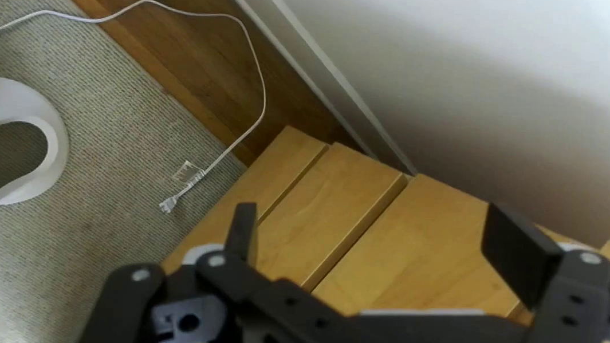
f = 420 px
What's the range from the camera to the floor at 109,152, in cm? Around 91.0 cm.
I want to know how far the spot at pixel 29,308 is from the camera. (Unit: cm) Around 92.2 cm.
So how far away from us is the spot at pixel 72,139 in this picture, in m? Around 0.876 m.
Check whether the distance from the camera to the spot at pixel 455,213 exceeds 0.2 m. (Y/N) Y.
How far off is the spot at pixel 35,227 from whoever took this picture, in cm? Around 88.9 cm.
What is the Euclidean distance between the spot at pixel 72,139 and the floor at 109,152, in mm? Around 77 mm.
